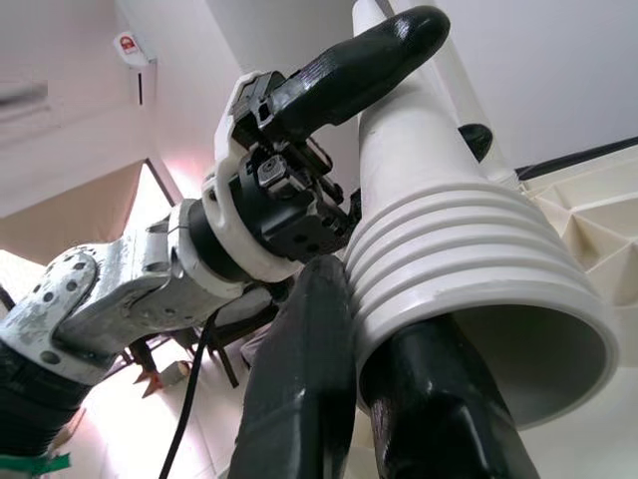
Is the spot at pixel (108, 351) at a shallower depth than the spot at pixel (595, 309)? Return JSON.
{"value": false}

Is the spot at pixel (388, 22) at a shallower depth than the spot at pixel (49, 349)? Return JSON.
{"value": true}

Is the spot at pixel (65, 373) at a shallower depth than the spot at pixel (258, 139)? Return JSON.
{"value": false}

